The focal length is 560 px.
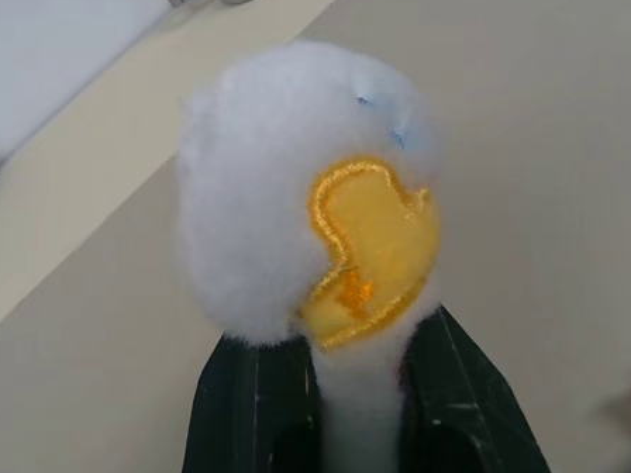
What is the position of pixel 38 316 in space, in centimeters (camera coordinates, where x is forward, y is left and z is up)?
(34.9, 18.0, -5.2)

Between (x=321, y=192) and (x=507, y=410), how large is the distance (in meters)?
0.03

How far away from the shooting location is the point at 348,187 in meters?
0.07

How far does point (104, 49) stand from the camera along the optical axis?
57.9cm

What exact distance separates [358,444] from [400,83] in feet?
0.16

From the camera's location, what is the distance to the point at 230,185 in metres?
0.07

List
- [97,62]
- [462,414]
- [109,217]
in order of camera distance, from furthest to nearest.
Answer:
1. [97,62]
2. [109,217]
3. [462,414]

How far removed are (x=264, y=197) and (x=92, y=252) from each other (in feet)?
1.09

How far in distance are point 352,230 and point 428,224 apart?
1.2cm

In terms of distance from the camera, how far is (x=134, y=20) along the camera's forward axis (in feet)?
1.92

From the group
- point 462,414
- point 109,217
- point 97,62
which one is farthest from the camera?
point 97,62

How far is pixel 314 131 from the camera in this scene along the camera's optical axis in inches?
2.65

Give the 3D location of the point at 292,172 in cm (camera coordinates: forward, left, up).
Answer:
(6.6, 0.3, 0.8)

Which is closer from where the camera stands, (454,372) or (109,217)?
(454,372)

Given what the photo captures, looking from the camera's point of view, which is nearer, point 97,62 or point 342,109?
point 342,109

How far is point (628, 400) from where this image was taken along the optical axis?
0.17 meters

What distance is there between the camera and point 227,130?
6.8 centimetres

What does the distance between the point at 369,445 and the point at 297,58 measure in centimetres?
5.1

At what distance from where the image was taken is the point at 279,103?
0.07m

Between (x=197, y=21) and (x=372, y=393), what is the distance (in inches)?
21.44

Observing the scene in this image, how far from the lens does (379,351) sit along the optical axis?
0.07m

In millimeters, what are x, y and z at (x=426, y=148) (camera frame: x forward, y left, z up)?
(77, -15, 12)

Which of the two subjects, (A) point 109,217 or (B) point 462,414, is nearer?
(B) point 462,414
